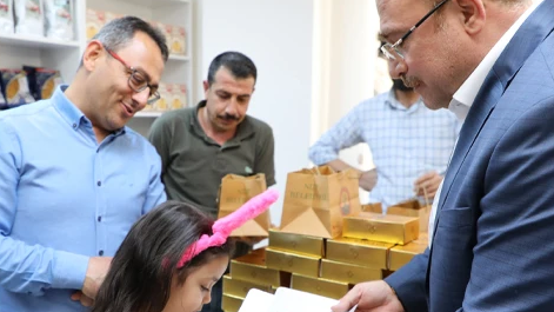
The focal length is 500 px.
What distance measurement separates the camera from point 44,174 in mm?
1291

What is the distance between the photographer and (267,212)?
1.99 meters

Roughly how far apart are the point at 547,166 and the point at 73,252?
44.5 inches

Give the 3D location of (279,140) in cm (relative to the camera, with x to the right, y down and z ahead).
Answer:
(1, -10, 332)

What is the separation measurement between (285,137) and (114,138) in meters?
1.90

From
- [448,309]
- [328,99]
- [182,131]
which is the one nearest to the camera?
[448,309]

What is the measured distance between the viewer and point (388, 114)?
8.91 feet

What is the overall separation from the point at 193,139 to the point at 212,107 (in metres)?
0.18

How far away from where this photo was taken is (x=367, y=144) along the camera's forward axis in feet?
9.87

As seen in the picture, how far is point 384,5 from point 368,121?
1.86m

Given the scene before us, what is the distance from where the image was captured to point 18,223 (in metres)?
1.27

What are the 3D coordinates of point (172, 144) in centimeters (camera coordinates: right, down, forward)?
(-50, -6, 235)

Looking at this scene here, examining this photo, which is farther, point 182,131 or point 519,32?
point 182,131

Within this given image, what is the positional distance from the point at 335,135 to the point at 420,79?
1878 millimetres

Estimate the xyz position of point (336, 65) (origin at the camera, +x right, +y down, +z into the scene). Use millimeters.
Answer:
(397, -606, 3394)

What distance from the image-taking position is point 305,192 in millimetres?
1740

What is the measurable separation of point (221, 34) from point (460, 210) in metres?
2.86

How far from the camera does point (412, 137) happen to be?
2.66 m

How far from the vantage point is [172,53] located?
11.9 feet

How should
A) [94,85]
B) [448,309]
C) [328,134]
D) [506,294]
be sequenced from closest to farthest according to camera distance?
[506,294]
[448,309]
[94,85]
[328,134]

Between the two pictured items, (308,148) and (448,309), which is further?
(308,148)

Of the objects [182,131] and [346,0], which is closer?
[182,131]

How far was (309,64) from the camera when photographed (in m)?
3.18
